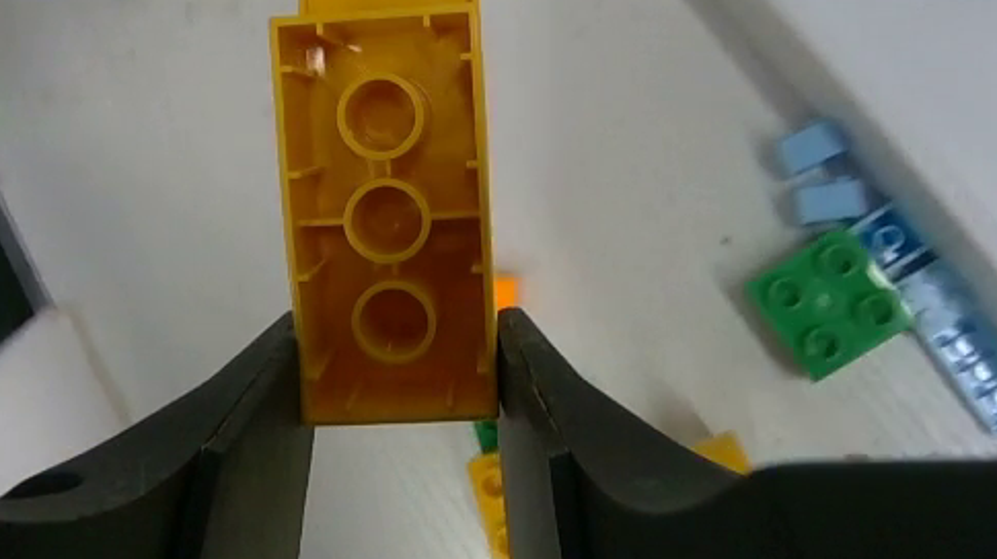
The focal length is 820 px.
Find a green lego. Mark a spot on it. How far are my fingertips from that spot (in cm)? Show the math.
Where the fingertips would meet: pixel (407, 326), depth ≈ 14.9 cm
Green lego: pixel (827, 299), depth ≈ 21.5 cm
Forward = object depth - fingertip depth = 21.5 - 14.9 = 6.6 cm
Right of the fingertips ≈ 10.9 cm
Down from the fingertips ≈ 0.1 cm
Total distance = √(forward² + right² + down²) = √(6.6² + 10.9² + 0.1²) = 12.7 cm
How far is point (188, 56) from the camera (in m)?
0.306
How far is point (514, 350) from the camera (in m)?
0.121
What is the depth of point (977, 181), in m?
0.222
